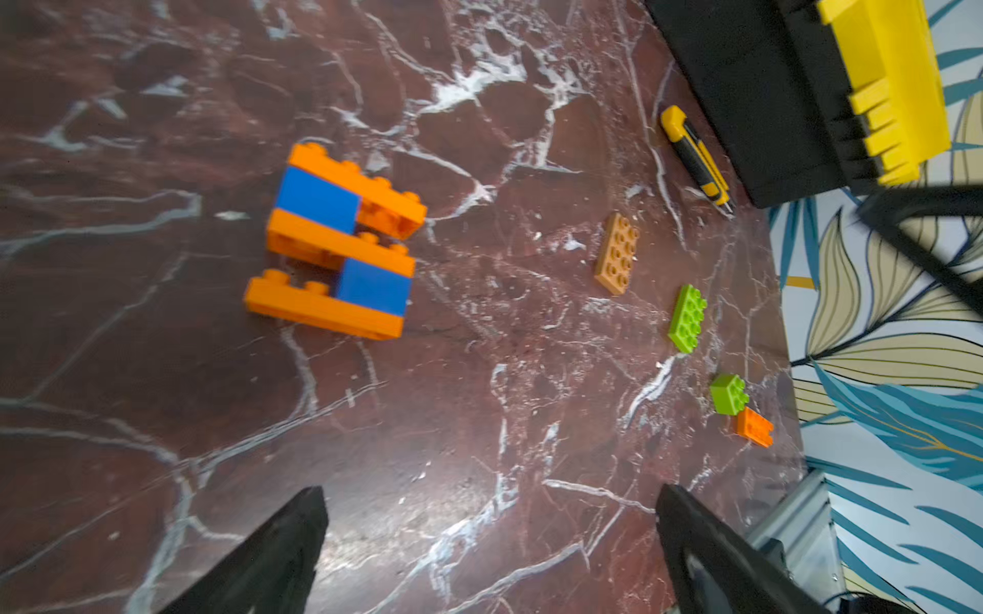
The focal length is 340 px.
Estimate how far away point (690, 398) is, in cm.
36.2
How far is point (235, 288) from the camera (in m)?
0.159
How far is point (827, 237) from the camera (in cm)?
53.4
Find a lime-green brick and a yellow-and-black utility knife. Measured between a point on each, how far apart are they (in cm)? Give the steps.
Lime-green brick: at (687, 316), depth: about 35.3 cm
Yellow-and-black utility knife: at (677, 126), depth: about 38.2 cm
Offset across the image: about 19.7 cm
Depth offset = 38.2 - 35.3 = 2.9 cm
Distance = sqrt(offset across the image^2 + depth offset^2) = sqrt(19.7^2 + 2.9^2) = 19.9 cm
